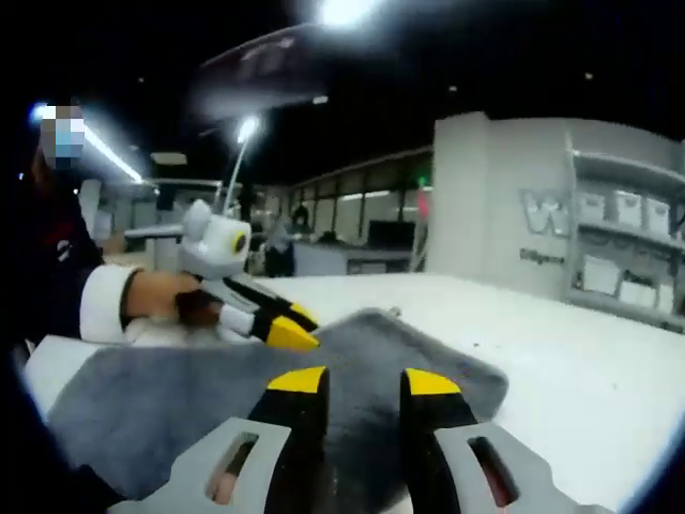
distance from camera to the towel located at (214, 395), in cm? About 12.4cm
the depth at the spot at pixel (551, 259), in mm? About 1705mm
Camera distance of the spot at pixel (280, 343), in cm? About 19.8cm
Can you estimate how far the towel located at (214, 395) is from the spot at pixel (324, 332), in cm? About 13.0cm
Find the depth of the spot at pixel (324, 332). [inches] About 9.0in
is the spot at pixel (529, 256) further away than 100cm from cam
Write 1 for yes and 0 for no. 1
